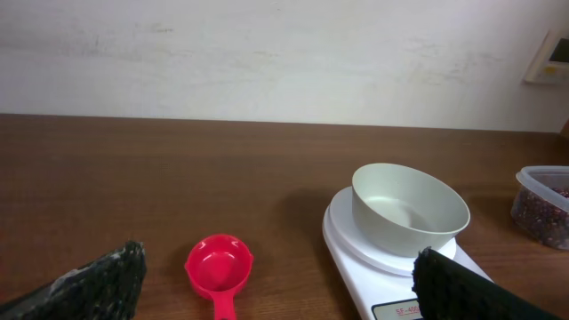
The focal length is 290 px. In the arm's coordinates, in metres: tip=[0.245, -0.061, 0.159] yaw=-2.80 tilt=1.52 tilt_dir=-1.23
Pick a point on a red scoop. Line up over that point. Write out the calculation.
Red scoop: pixel (218, 265)
Where the gripper would land: below the picture
Offset right in the picture ≈ -0.047 m
Offset up in the picture ≈ 0.125 m
Picture right, in the arm's axes = (cos(yaw), sin(yaw)) = (cos(-2.80), sin(-2.80)) = (-0.942, -0.335)
Picture up, in the arm's axes = (-sin(yaw), cos(yaw)) = (0.335, -0.942)
Move = offset right × picture right + offset up × picture up = -0.047 × (-0.942, -0.335) + 0.125 × (0.335, -0.942) = (0.086, -0.102) m
Goal = tip + move = (0.245, -0.061) + (0.086, -0.102) = (0.331, -0.163) m
Length of the move = √(0.086² + (-0.102)²) = 0.133 m
Already lined up (within 0.02 m)? 0.133 ≥ 0.02, so no
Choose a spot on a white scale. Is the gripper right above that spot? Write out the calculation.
White scale: pixel (376, 271)
Where the gripper would land: below the picture
Offset right in the picture ≈ 0.107 m
Offset up in the picture ≈ 0.128 m
Picture right, in the arm's axes = (cos(yaw), sin(yaw)) = (cos(-2.80), sin(-2.80)) = (-0.942, -0.335)
Picture up, in the arm's axes = (-sin(yaw), cos(yaw)) = (0.335, -0.942)
Move = offset right × picture right + offset up × picture up = 0.107 × (-0.942, -0.335) + 0.128 × (0.335, -0.942) = (-0.058, -0.156) m
Goal = tip + move = (0.245, -0.061) + (-0.058, -0.156) = (0.187, -0.217) m
Length of the move = √((-0.058)² + (-0.156)²) = 0.166 m
Lined up (within 0.02 m)? 0.166 ≥ 0.02, so no
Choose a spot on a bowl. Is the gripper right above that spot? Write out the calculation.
Bowl: pixel (412, 213)
Where the gripper would land: below the picture
Offset right in the picture ≈ 0.165 m
Offset up in the picture ≈ 0.202 m
Picture right, in the arm's axes = (cos(yaw), sin(yaw)) = (cos(-2.80), sin(-2.80)) = (-0.942, -0.335)
Picture up, in the arm's axes = (-sin(yaw), cos(yaw)) = (0.335, -0.942)
Move = offset right × picture right + offset up × picture up = 0.165 × (-0.942, -0.335) + 0.202 × (0.335, -0.942) = (-0.088, -0.246) m
Goal = tip + move = (0.245, -0.061) + (-0.088, -0.246) = (0.157, -0.307) m
Length of the move = √((-0.088)² + (-0.246)²) = 0.261 m
Lined up (within 0.02 m)? 0.261 ≥ 0.02, so no
